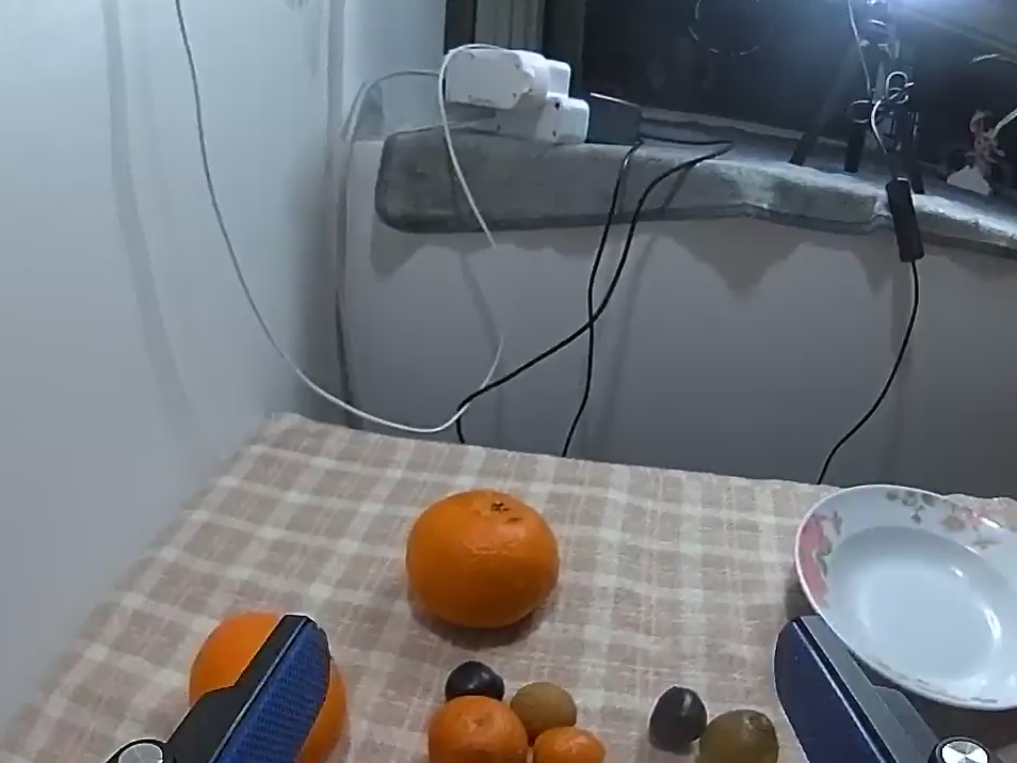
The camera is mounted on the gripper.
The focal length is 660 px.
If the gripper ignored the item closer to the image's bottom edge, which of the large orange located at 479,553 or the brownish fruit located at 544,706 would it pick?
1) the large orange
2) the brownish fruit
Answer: 1)
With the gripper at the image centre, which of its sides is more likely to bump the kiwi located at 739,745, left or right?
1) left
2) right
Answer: 2)
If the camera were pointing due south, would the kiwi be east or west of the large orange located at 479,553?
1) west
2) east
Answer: 1)
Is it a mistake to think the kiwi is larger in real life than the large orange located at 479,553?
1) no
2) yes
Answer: 2)
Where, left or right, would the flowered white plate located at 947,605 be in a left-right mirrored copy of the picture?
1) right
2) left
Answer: 2)
